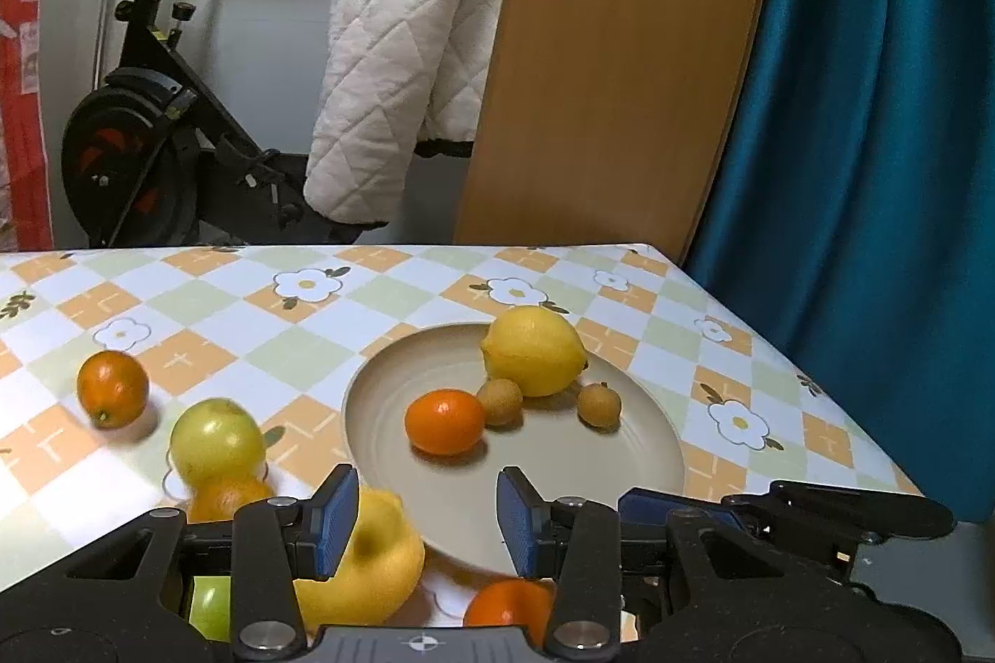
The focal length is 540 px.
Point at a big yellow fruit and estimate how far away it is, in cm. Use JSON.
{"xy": [530, 347], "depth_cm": 30.9}
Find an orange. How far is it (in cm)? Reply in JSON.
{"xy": [443, 421], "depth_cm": 27.2}
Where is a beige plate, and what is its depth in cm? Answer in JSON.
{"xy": [451, 499], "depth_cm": 26.3}
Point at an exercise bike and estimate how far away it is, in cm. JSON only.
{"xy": [153, 156], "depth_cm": 102.7}
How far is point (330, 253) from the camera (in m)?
0.482
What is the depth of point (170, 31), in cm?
92.9
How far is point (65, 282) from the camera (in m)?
0.376
